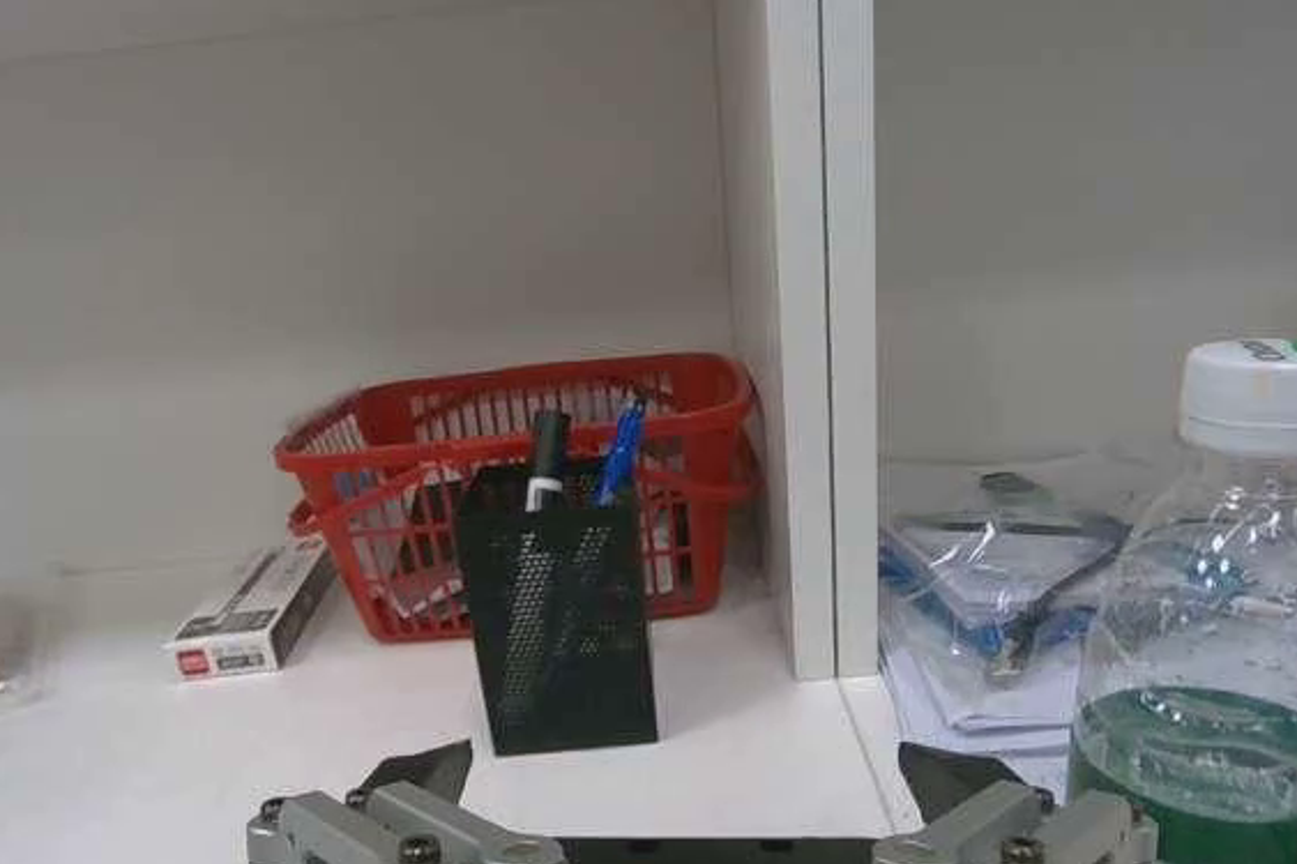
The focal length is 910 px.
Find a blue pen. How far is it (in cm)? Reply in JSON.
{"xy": [632, 420], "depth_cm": 38.7}
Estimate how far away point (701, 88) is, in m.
0.539
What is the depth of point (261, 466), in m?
0.627
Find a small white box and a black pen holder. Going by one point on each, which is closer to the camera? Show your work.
Small white box: at (247, 627), depth ~ 48.7 cm
Black pen holder: at (554, 574), depth ~ 35.8 cm
Compare the depths: 35.8 < 48.7
Closer: black pen holder
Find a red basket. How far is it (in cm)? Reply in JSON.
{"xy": [385, 459], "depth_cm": 43.6}
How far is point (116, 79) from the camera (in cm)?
53.5
